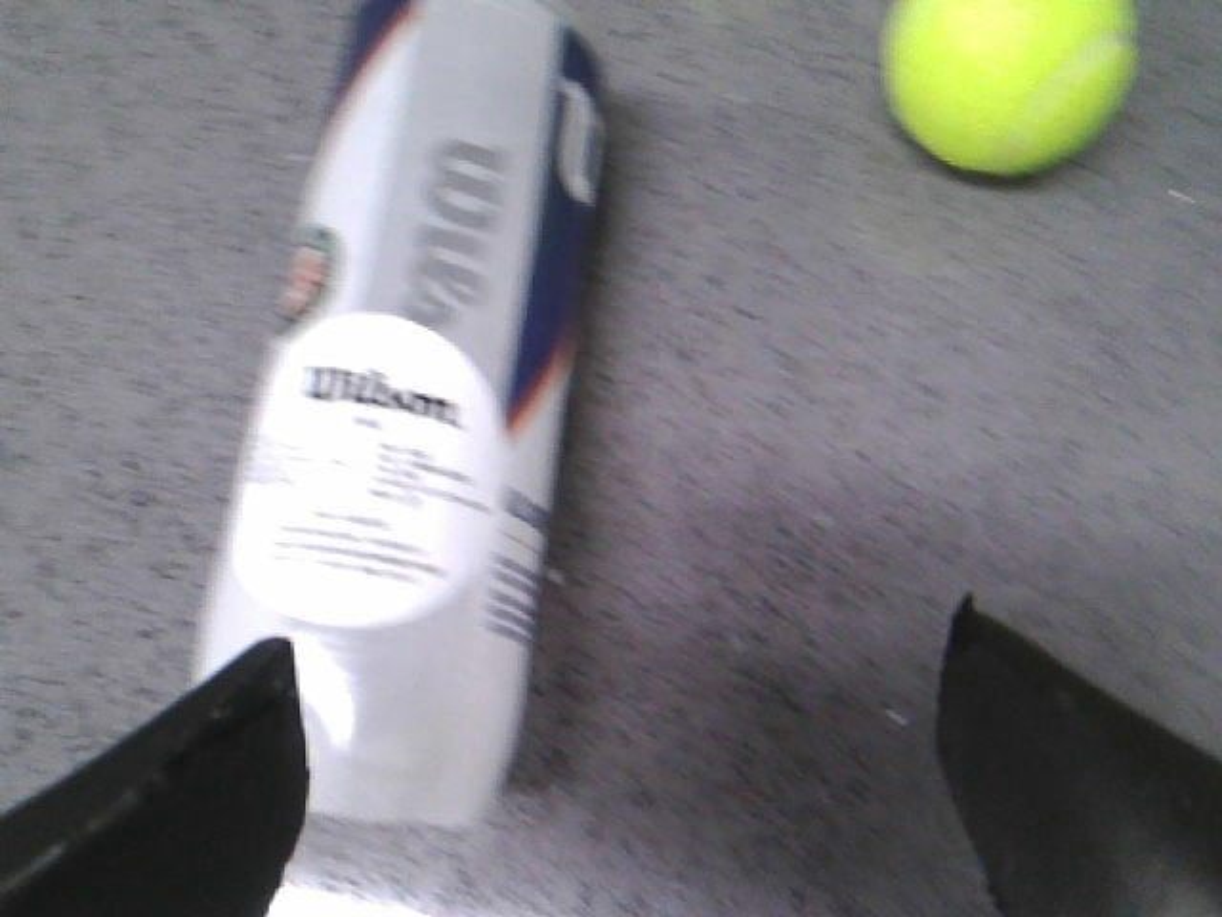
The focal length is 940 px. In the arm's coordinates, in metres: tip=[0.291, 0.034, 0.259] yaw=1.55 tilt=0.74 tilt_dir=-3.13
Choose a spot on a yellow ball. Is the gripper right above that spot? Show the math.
Yellow ball: at (1003, 86)
Going straight down, the gripper lands at: (646, 761)
Offset right in the image ~ 0.107 m
Offset up in the image ~ 0.173 m
Image right, in the arm's axes = (cos(yaw), sin(yaw)) = (cos(1.55), sin(1.55)) = (0.021, 1.000)
Image up, in the arm's axes = (-sin(yaw), cos(yaw)) = (-1.000, 0.021)
Move = offset right * image right + offset up * image up = 0.107 * (0.021, 1.000) + 0.173 * (-1.000, 0.021) = (-0.171, 0.111) m
Goal = tip + move = (0.291, 0.034) + (-0.171, 0.111) = (0.120, 0.145) m
Distance to move = sqrt((-0.171)**2 + 0.111**2) = 0.204 m
Lined up (within 0.02 m)? 0.204 >= 0.02, so no
